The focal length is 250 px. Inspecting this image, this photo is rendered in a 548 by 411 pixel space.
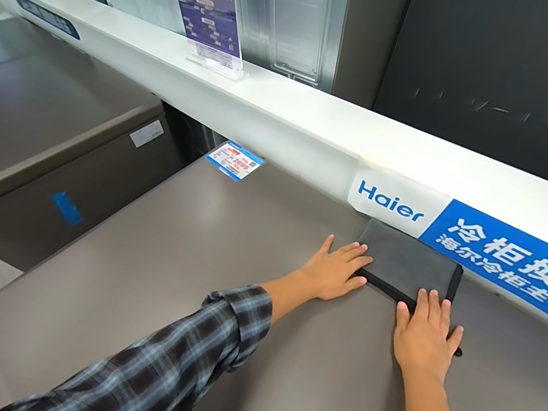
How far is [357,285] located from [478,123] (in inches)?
26.96

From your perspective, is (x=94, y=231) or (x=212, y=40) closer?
(x=94, y=231)

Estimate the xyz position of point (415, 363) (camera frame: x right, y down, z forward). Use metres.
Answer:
(0.207, 0.232, 0.370)

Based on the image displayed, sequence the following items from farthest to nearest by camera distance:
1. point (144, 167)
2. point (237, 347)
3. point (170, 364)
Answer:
point (144, 167), point (237, 347), point (170, 364)

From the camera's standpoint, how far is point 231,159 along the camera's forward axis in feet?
2.36

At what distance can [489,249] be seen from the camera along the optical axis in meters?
0.43

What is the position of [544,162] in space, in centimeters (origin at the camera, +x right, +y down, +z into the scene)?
(75.1, -12.0, 70.1)

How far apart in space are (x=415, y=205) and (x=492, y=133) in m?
0.53

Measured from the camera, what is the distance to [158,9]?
884 millimetres

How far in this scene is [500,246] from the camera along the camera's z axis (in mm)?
410

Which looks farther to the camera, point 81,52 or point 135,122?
point 81,52

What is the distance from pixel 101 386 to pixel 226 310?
0.13 meters

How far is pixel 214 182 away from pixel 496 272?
0.69 metres

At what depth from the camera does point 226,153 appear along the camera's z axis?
0.74m

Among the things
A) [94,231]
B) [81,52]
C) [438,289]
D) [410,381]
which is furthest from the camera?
[81,52]

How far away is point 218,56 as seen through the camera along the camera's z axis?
0.68m

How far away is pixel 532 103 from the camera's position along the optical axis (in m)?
0.69

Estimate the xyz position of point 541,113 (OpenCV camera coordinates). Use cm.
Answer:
(72.0, -24.8, 68.1)

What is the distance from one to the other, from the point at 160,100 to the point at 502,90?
1.10 meters

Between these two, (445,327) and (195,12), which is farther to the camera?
(195,12)

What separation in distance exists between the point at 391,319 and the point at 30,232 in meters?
1.10

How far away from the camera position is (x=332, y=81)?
64.8 cm

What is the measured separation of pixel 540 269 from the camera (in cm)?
39.1
